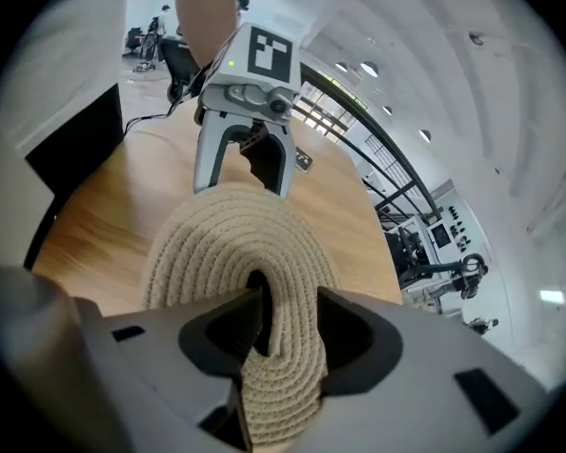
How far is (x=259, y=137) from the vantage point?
16.3 cm

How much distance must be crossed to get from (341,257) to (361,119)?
3.135 feet

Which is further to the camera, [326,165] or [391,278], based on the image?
[326,165]

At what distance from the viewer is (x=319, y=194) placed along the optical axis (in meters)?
0.38

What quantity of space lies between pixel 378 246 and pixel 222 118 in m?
0.52

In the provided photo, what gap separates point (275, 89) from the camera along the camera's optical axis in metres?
0.11

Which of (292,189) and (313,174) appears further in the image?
(313,174)

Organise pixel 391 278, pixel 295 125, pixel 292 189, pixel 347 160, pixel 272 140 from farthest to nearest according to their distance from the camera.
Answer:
pixel 347 160
pixel 295 125
pixel 391 278
pixel 292 189
pixel 272 140

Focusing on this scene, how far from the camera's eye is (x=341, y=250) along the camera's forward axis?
12.36 inches

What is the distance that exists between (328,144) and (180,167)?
2.362 feet

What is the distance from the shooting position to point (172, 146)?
22.4 cm

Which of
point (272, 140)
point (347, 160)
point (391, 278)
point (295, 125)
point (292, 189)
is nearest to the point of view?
point (272, 140)

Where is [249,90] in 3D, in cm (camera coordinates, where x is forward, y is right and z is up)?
(10.9, -3.6, 13.7)

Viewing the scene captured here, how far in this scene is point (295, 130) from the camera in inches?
22.06

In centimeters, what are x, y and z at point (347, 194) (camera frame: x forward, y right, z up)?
(47.9, 23.1, 11.5)

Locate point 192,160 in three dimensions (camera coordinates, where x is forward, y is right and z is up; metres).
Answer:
(0.232, -0.173, 0.122)

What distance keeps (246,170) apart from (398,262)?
53.20 inches

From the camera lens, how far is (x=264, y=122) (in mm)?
144

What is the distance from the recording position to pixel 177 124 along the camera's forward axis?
255 millimetres

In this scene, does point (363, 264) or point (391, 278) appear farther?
point (391, 278)

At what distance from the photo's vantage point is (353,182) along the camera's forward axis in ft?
1.91

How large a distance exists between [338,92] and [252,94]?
2.926 feet

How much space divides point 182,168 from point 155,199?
78 mm
